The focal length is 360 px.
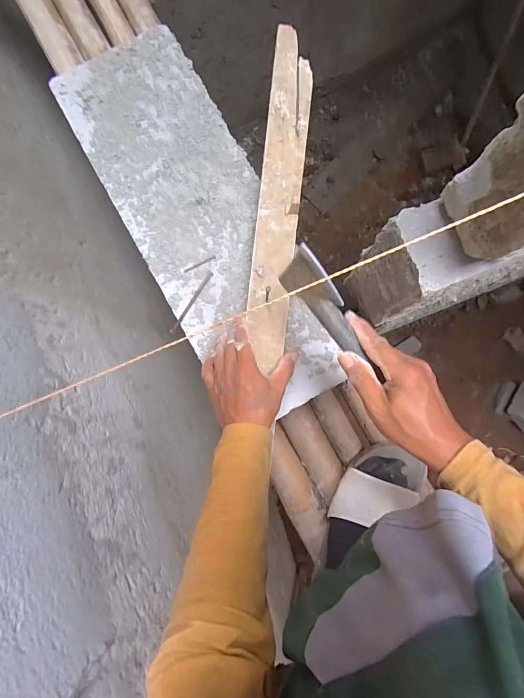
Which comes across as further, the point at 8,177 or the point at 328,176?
the point at 328,176

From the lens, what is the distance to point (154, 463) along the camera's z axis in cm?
99.4

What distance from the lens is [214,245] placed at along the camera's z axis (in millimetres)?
510

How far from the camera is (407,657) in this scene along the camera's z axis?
0.565 ft

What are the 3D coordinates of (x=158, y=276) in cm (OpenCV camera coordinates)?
(-14.6, -10.3, 50.7)

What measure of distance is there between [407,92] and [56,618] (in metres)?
2.799

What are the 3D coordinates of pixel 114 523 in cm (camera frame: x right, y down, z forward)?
(-29.5, 34.8, 71.5)

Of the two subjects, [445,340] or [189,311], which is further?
[445,340]

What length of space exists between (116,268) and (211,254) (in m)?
0.737

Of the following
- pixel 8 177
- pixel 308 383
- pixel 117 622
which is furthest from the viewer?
pixel 8 177

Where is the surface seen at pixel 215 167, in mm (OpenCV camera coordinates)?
(-67, -262, 518)

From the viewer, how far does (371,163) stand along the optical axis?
2.186 m

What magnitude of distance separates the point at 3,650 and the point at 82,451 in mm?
318

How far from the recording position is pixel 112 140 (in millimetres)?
522

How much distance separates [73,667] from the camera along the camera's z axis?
0.519 metres

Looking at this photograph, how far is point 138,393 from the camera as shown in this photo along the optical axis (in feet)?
3.335

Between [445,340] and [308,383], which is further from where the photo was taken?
[445,340]

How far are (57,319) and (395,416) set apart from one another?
75.4cm

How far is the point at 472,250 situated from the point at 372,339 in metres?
0.108

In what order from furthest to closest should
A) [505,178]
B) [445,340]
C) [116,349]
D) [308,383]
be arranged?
[445,340] > [116,349] > [308,383] > [505,178]

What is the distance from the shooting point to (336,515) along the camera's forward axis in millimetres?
499

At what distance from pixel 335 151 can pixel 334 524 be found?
7.553ft

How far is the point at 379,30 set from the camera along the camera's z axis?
2.002 m
